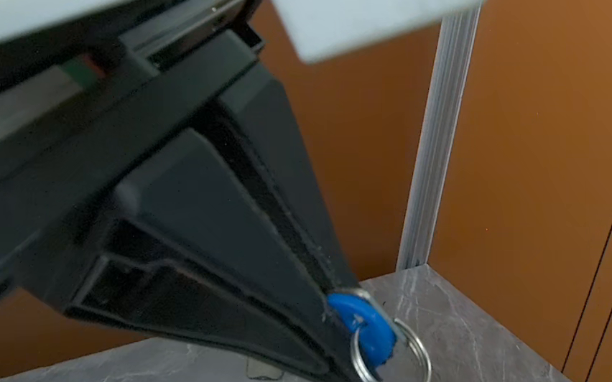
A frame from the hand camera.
Measured from the camera, point (229, 233) is 10.8 centimeters away.
Measured from the camera, point (153, 113) is 10.4 centimeters away.
Measured from the camera, point (517, 152) is 70.4 centimeters away.
Measured from the camera, point (175, 317) is 13.8 centimeters away.
Measured from the camera, point (563, 23) is 61.5 centimeters away.
Measured from the camera, point (595, 372) is 61.2 centimeters away.
